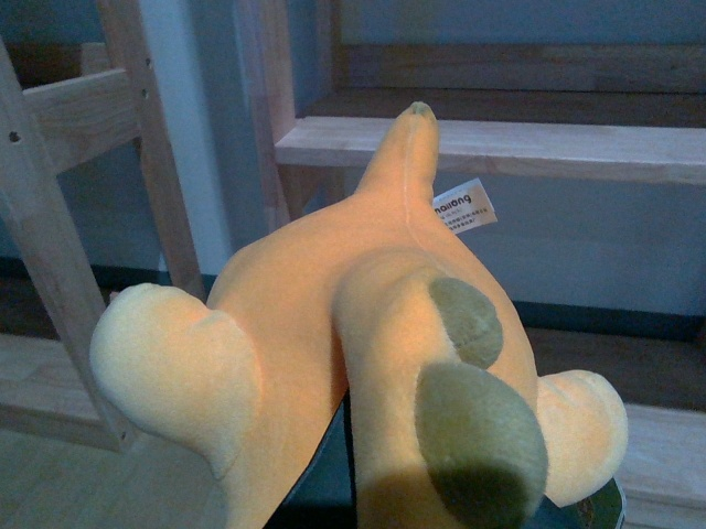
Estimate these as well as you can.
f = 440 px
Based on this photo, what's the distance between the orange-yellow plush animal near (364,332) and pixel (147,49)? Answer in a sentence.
The orange-yellow plush animal near (364,332) and pixel (147,49) sit about 66.5 cm from each other.

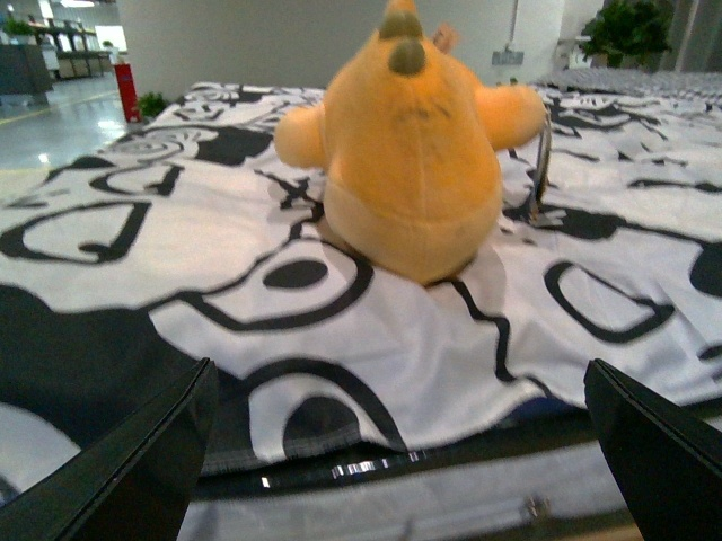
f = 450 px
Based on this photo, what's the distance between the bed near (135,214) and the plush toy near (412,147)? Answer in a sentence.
The bed near (135,214) and the plush toy near (412,147) sit about 20.3 cm from each other.

